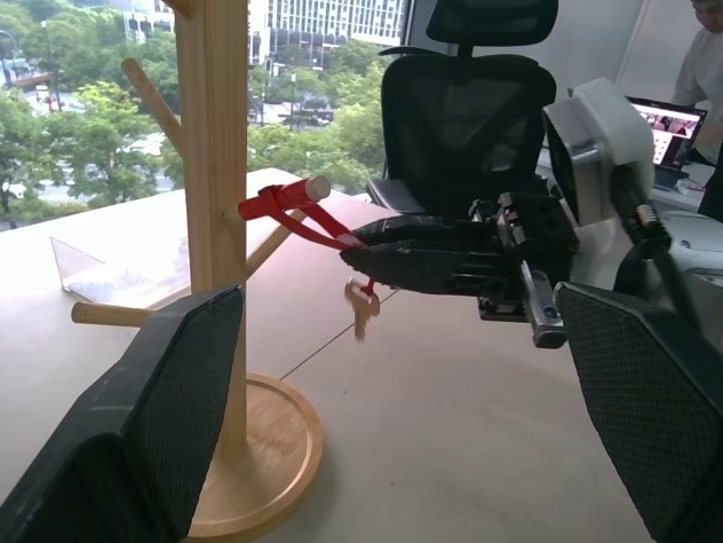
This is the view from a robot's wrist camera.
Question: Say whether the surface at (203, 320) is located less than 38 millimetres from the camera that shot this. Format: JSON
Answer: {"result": false}

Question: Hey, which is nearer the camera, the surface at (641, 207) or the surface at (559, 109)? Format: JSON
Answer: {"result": "surface at (641, 207)"}

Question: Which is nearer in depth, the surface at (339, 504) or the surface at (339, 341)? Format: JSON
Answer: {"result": "surface at (339, 504)"}

